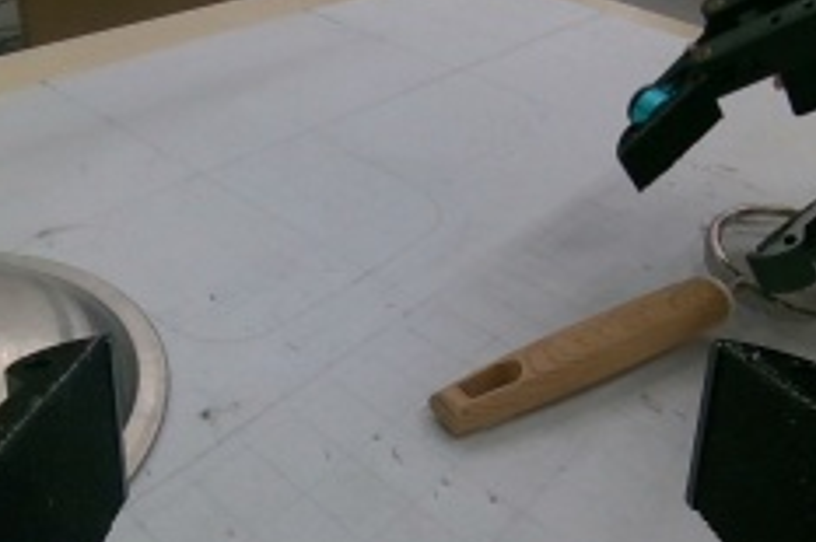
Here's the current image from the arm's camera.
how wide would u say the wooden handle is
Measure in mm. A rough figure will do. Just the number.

21

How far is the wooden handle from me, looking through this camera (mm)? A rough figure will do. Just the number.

250

